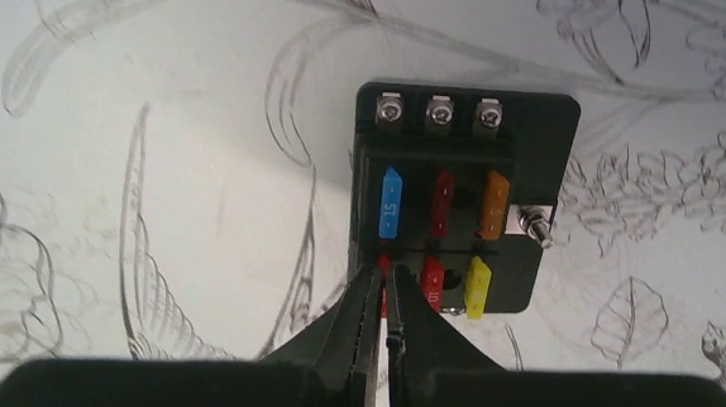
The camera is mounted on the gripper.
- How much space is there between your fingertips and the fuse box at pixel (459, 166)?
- 0.042 meters
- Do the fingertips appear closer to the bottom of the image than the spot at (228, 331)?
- no
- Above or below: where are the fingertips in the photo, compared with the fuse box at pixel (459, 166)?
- below
